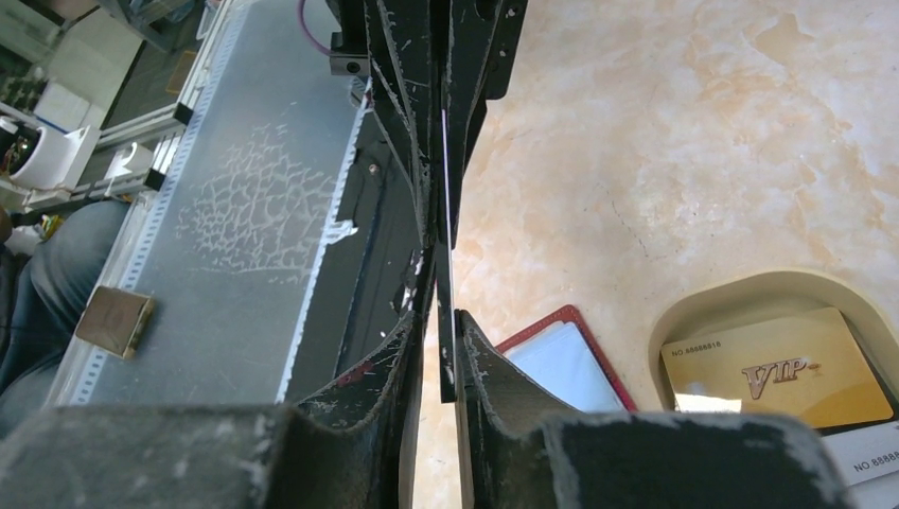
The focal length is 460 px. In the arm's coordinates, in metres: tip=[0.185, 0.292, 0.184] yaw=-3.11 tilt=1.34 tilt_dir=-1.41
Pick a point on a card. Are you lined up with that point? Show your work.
Card: at (781, 366)
Going straight down, the gripper lands at: (572, 395)
Offset right in the picture ≈ 0.111 m
Offset up in the picture ≈ 0.003 m
Picture right, in the arm's axes = (cos(yaw), sin(yaw)) = (cos(-3.11), sin(-3.11)) = (-1.000, -0.032)
Picture up, in the arm's axes = (-sin(yaw), cos(yaw)) = (0.032, -1.000)
Move = offset right * picture right + offset up * picture up = 0.111 * (-1.000, -0.032) + 0.003 * (0.032, -1.000) = (-0.111, -0.007) m
Goal = tip + move = (0.185, 0.292) + (-0.111, -0.007) = (0.074, 0.285) m
Distance to move = sqrt((-0.111)^2 + (-0.007)^2) = 0.111 m
Lined up (within 0.02 m)? 0.111 >= 0.02, so no
